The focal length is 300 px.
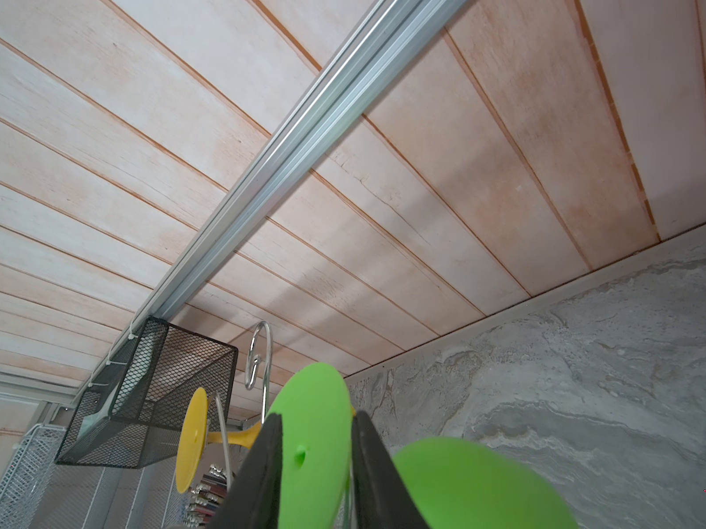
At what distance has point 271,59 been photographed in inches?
8.31

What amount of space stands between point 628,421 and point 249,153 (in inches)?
17.23

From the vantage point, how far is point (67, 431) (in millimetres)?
439

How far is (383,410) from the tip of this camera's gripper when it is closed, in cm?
45.5

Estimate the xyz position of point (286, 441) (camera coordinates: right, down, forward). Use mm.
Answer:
(-30, 73, 129)

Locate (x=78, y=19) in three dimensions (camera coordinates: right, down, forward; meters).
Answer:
(-0.189, -0.159, 0.179)

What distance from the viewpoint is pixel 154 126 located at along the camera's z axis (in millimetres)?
235

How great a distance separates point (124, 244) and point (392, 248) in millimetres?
323

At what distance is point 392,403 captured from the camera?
0.502 meters

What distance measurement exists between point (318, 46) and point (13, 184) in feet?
1.076

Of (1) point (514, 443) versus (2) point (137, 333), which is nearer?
(2) point (137, 333)

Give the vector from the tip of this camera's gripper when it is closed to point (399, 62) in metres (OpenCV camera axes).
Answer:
(0.040, -0.162, 0.085)

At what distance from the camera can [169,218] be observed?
1.000ft

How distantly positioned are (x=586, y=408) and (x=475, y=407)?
0.378ft

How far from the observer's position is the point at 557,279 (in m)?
0.426

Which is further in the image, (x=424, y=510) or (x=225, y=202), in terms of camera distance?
(x=225, y=202)

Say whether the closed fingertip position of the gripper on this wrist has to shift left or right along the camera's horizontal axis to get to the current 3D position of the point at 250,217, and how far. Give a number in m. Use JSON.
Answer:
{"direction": "left", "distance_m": 0.077}

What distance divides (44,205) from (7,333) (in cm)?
32.5

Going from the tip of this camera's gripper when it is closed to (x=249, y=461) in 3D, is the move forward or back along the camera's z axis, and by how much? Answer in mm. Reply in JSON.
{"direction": "back", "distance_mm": 23}

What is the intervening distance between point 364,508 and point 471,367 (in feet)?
1.354

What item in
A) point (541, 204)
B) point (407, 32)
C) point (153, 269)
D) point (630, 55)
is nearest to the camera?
point (407, 32)

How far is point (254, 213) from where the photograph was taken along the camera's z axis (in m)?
0.247

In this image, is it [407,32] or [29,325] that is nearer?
[407,32]

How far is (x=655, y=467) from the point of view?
0.306 meters

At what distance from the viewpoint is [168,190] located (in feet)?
0.919

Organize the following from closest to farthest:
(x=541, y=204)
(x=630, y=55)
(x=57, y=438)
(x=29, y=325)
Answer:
(x=630, y=55)
(x=541, y=204)
(x=29, y=325)
(x=57, y=438)

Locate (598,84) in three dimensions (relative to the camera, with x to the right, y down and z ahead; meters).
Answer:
(0.187, -0.131, 0.254)
